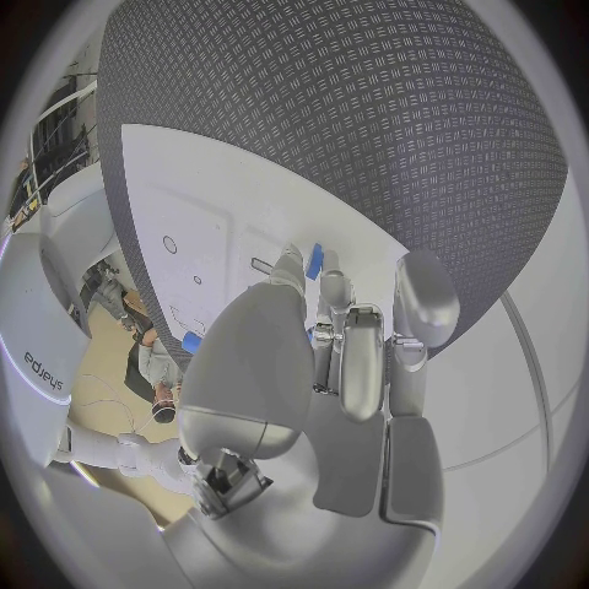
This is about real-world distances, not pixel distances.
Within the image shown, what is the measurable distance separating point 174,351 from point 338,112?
2.004 ft

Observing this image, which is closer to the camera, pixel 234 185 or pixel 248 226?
pixel 234 185

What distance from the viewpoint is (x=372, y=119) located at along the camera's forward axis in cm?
8.4

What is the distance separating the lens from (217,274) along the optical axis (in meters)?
0.180

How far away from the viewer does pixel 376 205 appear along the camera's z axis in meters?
0.121

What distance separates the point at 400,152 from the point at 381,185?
2.7cm

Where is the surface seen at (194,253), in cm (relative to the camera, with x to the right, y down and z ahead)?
(-11.8, -3.8, 16.7)

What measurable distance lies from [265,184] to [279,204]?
1.7 centimetres

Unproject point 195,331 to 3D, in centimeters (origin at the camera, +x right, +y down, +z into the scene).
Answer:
(-18.7, 5.5, 27.0)

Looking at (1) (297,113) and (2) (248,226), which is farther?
(2) (248,226)

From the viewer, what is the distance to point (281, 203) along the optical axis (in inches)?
5.10

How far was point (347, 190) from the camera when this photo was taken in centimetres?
11.9

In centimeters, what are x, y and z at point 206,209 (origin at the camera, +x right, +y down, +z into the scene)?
(-8.5, -6.4, 13.5)

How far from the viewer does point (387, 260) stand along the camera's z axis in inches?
5.59

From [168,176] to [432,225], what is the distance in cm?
25.6

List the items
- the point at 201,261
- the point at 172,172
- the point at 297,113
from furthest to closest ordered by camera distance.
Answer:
1. the point at 201,261
2. the point at 172,172
3. the point at 297,113

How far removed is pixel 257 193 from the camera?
0.127 metres

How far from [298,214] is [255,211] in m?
0.038

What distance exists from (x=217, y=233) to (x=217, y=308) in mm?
106

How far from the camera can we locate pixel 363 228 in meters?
0.130

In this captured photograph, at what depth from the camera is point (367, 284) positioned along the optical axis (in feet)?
0.525

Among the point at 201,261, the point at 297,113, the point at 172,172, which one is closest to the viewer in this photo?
the point at 297,113

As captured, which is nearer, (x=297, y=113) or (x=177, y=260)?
(x=297, y=113)
